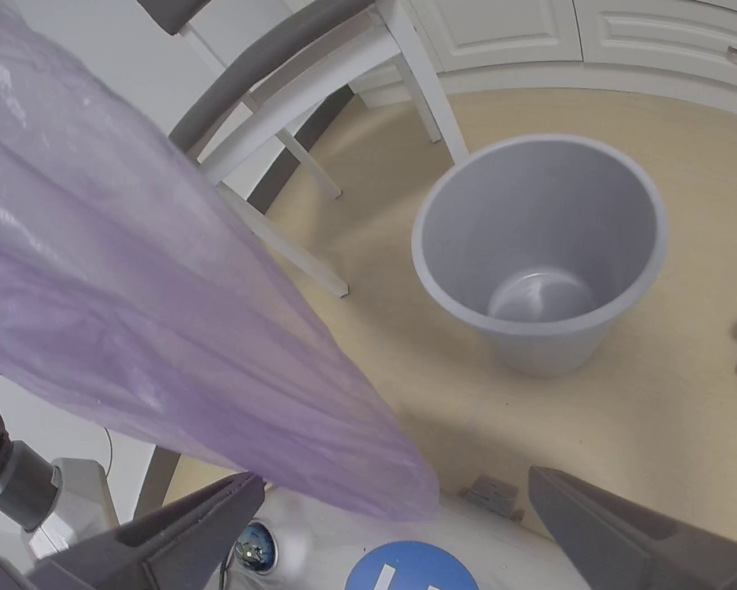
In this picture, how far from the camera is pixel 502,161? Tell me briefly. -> 295mm.
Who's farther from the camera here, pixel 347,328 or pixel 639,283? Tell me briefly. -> Farther: pixel 347,328
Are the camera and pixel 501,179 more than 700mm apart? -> No.
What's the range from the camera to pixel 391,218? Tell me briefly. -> Roughly 691mm from the viewpoint.
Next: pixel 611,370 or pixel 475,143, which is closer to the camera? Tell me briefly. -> pixel 611,370
